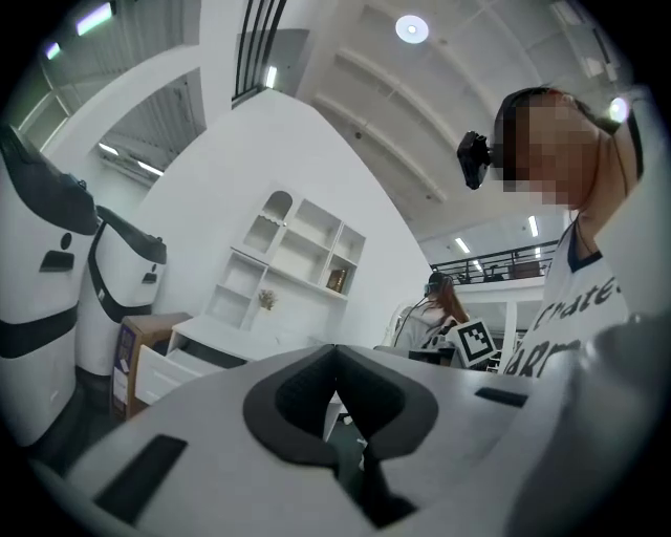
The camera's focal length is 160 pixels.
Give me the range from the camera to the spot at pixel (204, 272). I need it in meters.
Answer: 1.066 meters
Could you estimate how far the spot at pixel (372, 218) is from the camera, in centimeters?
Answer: 192.8 centimeters
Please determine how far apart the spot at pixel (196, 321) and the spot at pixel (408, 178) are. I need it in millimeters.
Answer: 6420 millimeters
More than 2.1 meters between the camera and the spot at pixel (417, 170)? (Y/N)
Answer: Y
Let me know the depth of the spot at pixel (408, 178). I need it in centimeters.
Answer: 488.8 centimeters
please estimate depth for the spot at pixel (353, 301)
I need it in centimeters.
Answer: 162.7 centimeters
